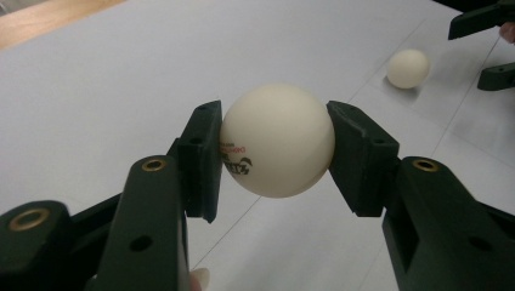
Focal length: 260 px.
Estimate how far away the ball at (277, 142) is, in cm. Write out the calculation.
Actual size ≈ 4.5 cm
Endpoints: (277, 84), (277, 197)
Apparent size = 197 - 84 = 113 px
Depth = focal length · actual size / apparent size = 260 · 4.5 / 113 = 10.4 cm
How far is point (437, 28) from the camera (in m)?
0.374
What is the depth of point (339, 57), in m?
0.312
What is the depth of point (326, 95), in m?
0.274
